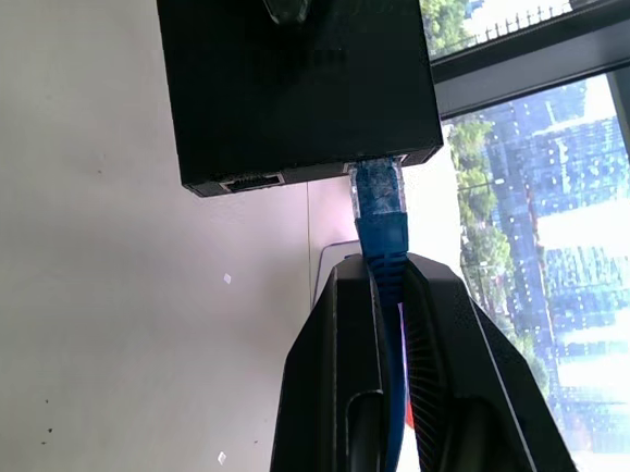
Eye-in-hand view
<question>the depth at the spot at pixel (429, 280) in centimeters? Leave out the unit.</question>
<answer>7.9</answer>
<question>the depth at the spot at pixel (530, 390) in centimeters? Leave out the unit.</question>
<answer>6.2</answer>
<question>the depth at the spot at pixel (174, 66) in centimeters? Leave out the unit.</question>
<answer>9.5</answer>
<question>the depth at the spot at pixel (431, 411) in centimeters? Leave out the unit.</question>
<answer>6.5</answer>
<question>the depth at the spot at pixel (456, 293) in centimeters? Leave out the unit.</question>
<answer>7.5</answer>
<question>the depth at the spot at pixel (436, 303) in centimeters? Leave out the unit.</question>
<answer>7.2</answer>
